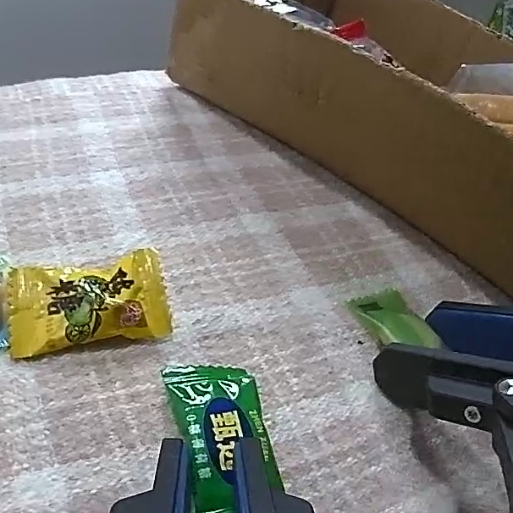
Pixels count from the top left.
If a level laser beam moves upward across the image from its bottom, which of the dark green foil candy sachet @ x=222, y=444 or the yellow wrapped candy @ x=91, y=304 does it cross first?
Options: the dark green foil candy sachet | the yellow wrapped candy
the dark green foil candy sachet

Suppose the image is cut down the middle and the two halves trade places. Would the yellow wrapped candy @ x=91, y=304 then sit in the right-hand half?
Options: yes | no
yes

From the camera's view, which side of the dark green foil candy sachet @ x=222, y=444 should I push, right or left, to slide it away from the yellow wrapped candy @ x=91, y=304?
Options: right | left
left

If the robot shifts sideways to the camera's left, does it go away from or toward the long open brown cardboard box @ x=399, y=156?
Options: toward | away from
away from

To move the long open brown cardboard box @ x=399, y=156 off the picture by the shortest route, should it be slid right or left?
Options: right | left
right

